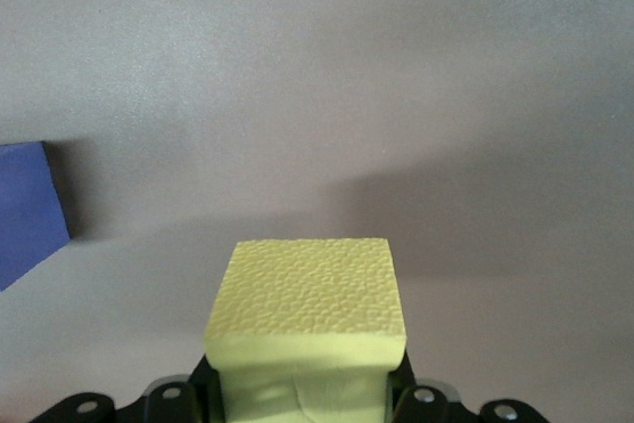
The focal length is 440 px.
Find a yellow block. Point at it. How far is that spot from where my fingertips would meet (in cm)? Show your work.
Where the fingertips would meet: at (309, 369), depth ≈ 16.4 cm
Yellow block: at (304, 336), depth ≈ 12.5 cm
Forward = object depth - fingertip depth = 12.5 - 16.4 = -3.9 cm
Right of the fingertips ≈ 0.1 cm
Down from the fingertips ≈ -2.4 cm
Distance = √(forward² + right² + down²) = √((-3.9)² + 0.1² + (-2.4)²) = 4.6 cm
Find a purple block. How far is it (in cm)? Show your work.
Position in the image: (18, 228)
Opposite edges: (19, 144), (19, 276)
Apparent size = 276 - 144 = 132 px
Actual size ≈ 6.9 cm
Distance from the camera = focal length × actual size / apparent size = 440 × 6.9 / 132 = 23.0 cm
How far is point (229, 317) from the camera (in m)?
0.133
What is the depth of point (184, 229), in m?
0.262
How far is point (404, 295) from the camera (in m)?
0.272
